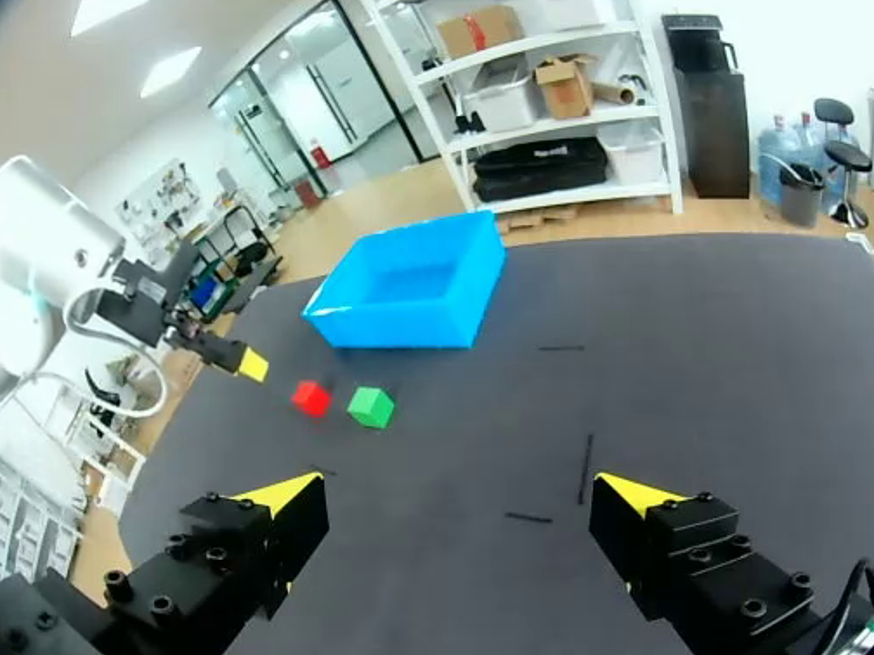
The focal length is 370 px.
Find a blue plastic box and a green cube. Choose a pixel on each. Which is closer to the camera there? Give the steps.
Blue plastic box: at (411, 286), depth ≈ 51.3 cm
Green cube: at (370, 408), depth ≈ 35.0 cm
Compare the depths: 35.0 < 51.3
Closer: green cube
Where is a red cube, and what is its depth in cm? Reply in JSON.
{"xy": [311, 399], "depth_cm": 40.1}
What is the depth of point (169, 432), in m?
0.557
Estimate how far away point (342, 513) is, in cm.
31.2
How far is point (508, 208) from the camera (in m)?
1.861
